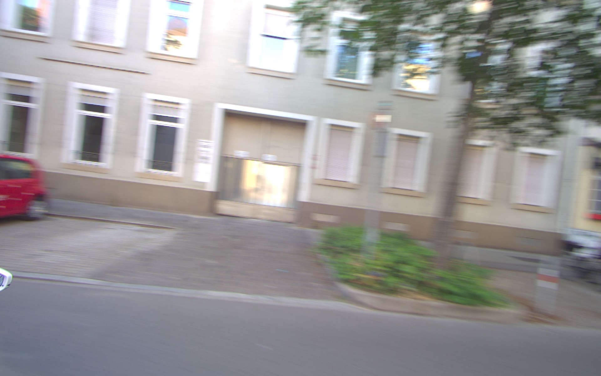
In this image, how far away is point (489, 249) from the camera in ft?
37.1

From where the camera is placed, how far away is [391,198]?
11.2 metres

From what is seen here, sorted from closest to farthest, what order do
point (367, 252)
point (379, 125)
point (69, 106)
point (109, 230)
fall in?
1. point (379, 125)
2. point (367, 252)
3. point (109, 230)
4. point (69, 106)

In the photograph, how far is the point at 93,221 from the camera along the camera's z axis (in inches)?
326

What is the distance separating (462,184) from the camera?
5.36 m

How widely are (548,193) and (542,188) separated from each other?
0.23 m

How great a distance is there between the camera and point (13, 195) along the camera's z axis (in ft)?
21.8

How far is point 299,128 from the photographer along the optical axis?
11576 mm

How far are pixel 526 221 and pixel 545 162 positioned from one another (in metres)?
2.33

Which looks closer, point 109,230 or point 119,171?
point 109,230

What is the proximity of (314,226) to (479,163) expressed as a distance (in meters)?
6.65

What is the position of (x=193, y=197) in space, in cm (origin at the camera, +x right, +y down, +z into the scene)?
(-374, 3, 1071)

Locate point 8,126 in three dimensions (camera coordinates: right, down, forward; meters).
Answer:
(-10.09, -2.31, 10.62)

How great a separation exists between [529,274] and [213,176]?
10070 mm

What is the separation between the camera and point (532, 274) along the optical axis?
8.53 m

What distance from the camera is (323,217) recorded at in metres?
11.0

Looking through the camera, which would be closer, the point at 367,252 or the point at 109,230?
the point at 367,252

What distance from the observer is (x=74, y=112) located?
34.3ft

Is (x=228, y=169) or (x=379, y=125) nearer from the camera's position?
(x=379, y=125)

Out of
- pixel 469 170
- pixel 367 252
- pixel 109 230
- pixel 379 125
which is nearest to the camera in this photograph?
pixel 379 125

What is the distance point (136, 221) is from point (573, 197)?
15310 millimetres

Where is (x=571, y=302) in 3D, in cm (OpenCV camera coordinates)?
(538, 203, 615)

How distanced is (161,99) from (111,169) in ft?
9.33
